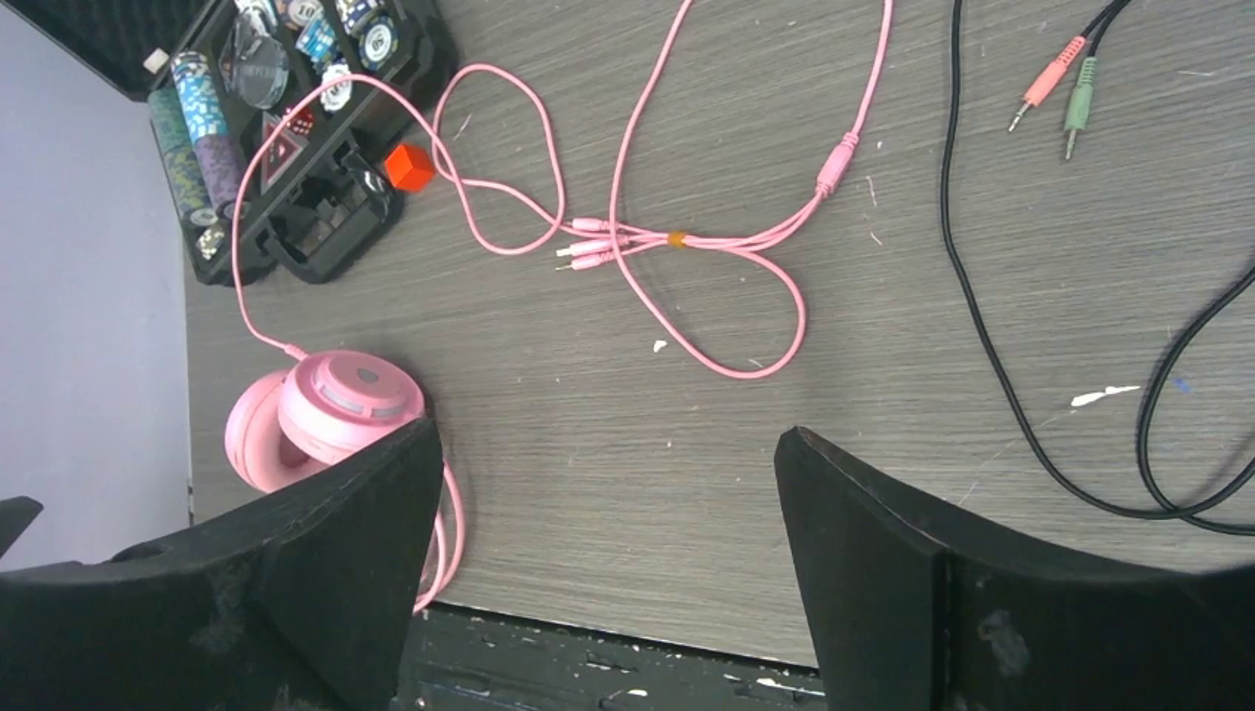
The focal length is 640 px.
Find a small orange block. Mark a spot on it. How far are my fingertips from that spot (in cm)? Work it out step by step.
Where the fingertips would meet: pixel (606, 441), depth ≈ 14.9 cm
Small orange block: pixel (412, 171), depth ≈ 49.3 cm
Forward = object depth - fingertip depth = 49.3 - 14.9 = 34.4 cm
Right of the fingertips ≈ -15.7 cm
Down from the fingertips ≈ -16.6 cm
Distance = √(forward² + right² + down²) = √(34.4² + (-15.7)² + (-16.6)²) = 41.3 cm
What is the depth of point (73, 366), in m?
0.68
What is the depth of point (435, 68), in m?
0.48
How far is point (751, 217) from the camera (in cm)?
38.0
